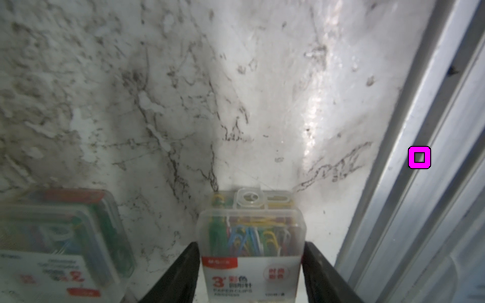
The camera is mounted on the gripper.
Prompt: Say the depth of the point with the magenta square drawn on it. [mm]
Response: Approximately 86 millimetres.

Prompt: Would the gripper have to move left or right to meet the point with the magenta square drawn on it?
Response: The point with the magenta square drawn on it? right.

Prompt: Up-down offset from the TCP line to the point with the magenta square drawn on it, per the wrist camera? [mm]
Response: Target offset 48 millimetres up.

